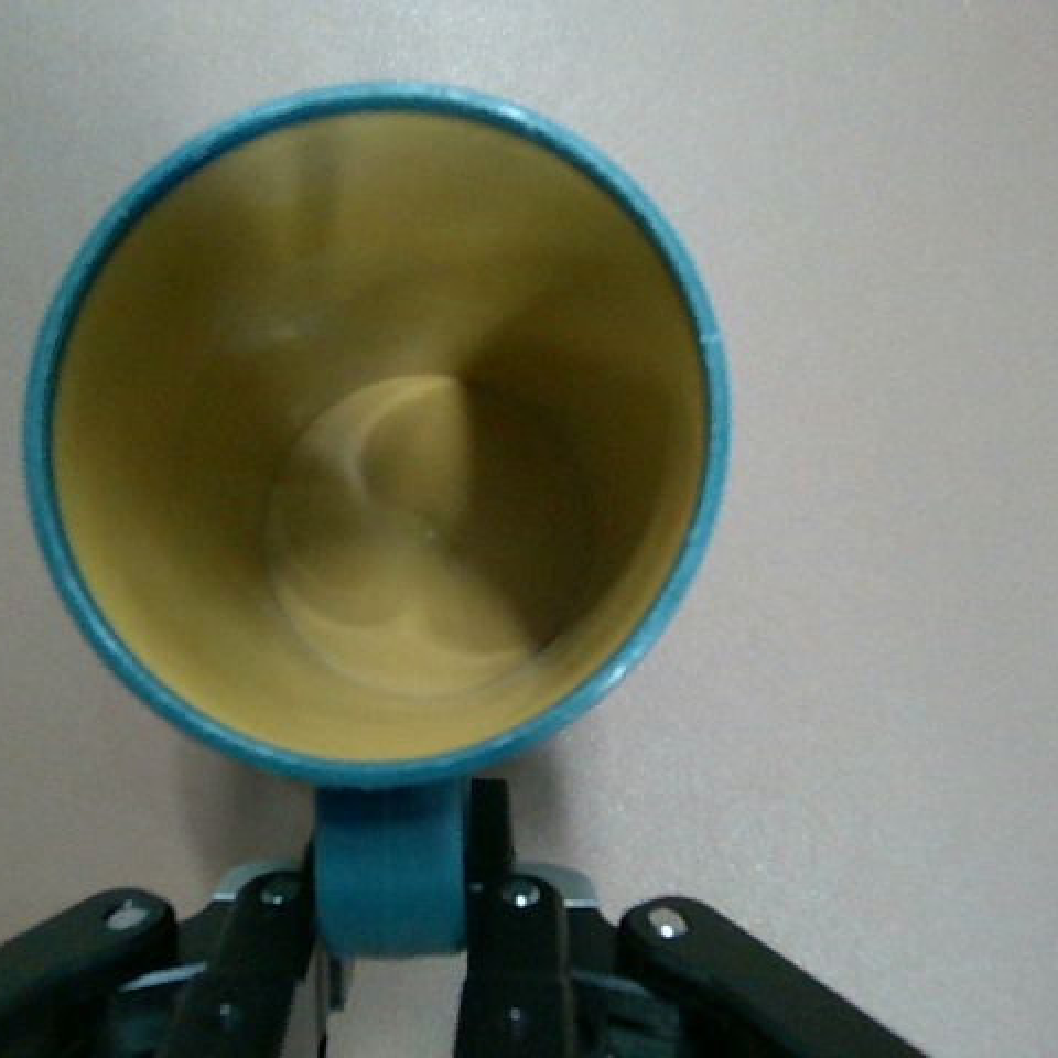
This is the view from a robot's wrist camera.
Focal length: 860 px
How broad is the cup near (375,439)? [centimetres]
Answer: Close to 7.7 cm.
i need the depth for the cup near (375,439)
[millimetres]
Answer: Estimated at 193 mm.
